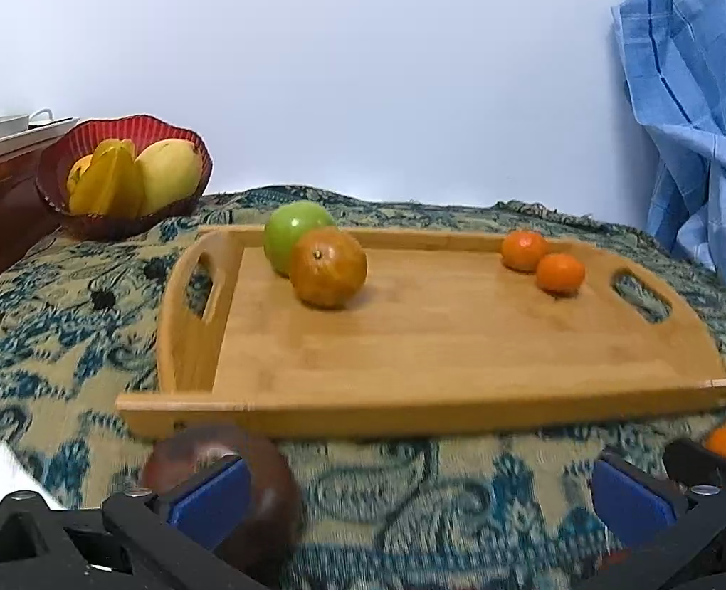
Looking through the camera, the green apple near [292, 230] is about 38.9 centimetres away.
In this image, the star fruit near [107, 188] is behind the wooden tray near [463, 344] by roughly 16.4 centimetres.
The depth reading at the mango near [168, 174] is 54.3 centimetres.
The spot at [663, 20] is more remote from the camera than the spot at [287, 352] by 40.6 centimetres.
